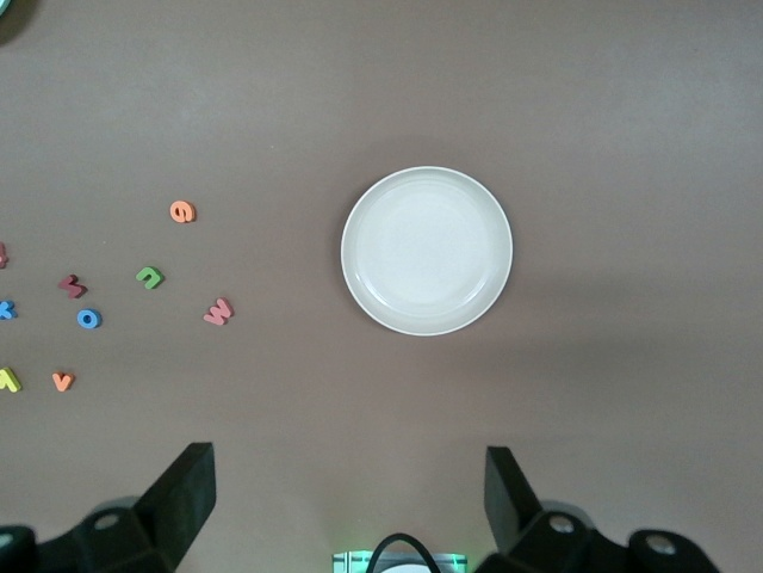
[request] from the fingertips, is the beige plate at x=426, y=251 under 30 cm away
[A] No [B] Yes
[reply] A
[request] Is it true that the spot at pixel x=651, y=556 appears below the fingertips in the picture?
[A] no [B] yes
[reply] B
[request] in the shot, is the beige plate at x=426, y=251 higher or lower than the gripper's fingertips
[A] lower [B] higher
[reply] B
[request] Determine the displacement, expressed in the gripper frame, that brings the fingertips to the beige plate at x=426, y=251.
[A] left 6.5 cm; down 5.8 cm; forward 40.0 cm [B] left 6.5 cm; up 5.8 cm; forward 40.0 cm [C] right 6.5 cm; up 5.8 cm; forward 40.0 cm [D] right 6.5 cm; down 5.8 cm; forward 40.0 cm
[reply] C
